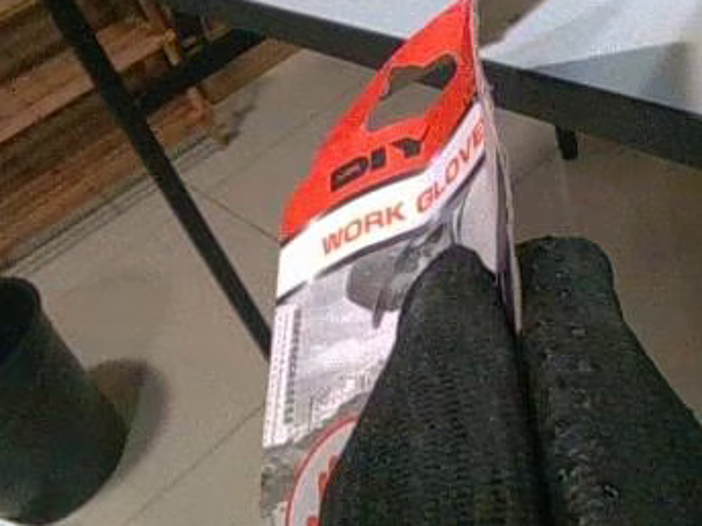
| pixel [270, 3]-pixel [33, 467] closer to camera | pixel [270, 3] |
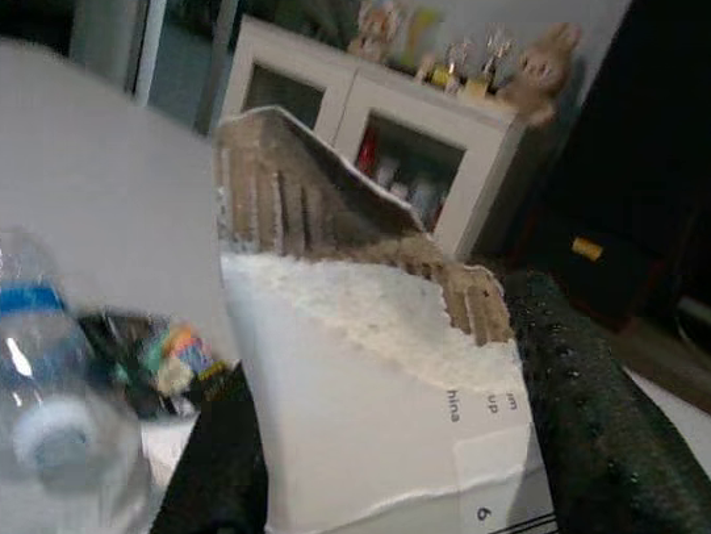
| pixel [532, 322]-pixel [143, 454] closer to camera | pixel [532, 322] |
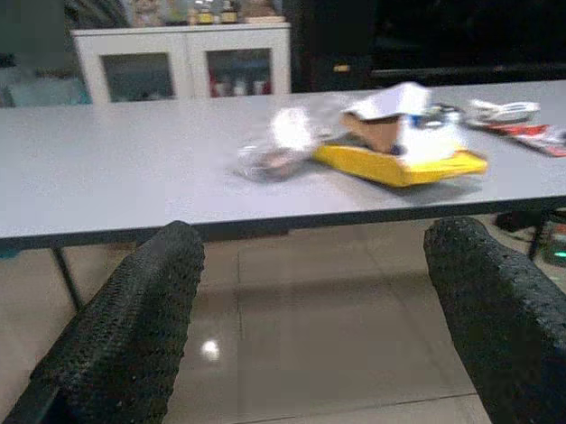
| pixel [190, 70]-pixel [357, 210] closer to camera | pixel [357, 210] |
